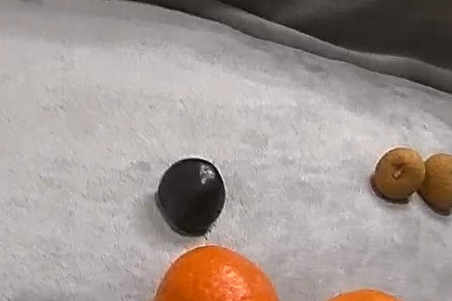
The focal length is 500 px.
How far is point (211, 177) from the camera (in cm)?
18.7
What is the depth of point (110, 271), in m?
0.168
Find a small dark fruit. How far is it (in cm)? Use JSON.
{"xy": [190, 193], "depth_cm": 18.5}
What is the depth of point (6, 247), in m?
0.164
